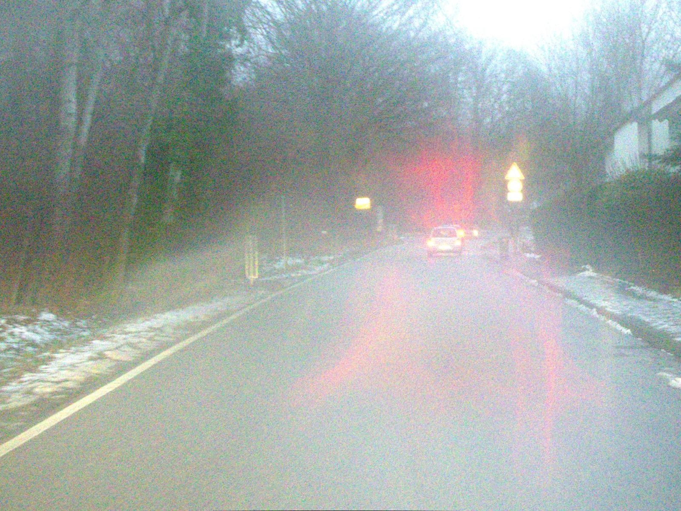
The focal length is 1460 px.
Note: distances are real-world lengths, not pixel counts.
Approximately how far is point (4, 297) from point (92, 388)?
1048cm

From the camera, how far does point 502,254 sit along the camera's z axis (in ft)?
216

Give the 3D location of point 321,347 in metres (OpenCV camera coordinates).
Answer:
(-0.23, 1.11, 17.69)

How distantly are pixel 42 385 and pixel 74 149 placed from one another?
1541 centimetres

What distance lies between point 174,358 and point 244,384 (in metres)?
2.18

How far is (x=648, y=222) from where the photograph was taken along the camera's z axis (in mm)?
29565

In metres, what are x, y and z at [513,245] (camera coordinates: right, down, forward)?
(7.76, -0.47, 65.51)

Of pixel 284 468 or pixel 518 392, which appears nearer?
pixel 284 468

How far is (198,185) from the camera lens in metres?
36.4

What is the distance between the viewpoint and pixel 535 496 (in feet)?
27.2

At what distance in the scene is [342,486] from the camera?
8691mm

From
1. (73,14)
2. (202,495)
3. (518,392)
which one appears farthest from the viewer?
(73,14)

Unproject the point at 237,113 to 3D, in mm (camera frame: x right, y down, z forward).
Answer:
(-2710, -3699, 38357)

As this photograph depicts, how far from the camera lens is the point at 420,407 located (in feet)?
40.9

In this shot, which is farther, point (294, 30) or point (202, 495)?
point (294, 30)

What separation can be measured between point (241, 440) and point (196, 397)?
247cm

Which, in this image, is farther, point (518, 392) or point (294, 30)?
point (294, 30)

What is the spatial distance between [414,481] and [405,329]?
508 inches

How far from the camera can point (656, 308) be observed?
2398 cm

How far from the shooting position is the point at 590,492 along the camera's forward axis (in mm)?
8418

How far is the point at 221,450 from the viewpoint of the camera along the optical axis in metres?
9.76

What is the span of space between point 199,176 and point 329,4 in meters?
8.34

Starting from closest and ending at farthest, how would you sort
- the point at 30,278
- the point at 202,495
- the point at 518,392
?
the point at 202,495 → the point at 518,392 → the point at 30,278
